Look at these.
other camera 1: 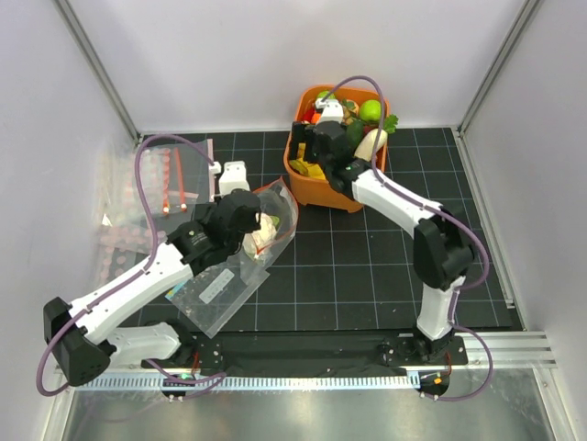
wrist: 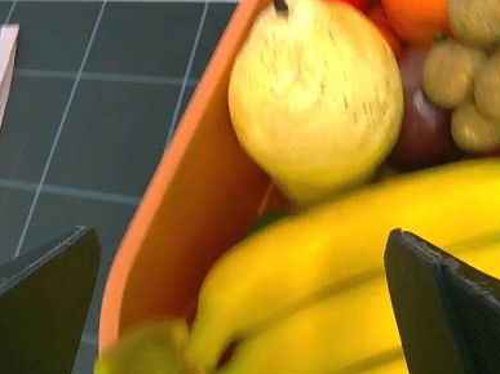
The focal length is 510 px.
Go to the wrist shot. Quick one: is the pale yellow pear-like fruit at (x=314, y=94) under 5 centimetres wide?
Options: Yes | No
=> No
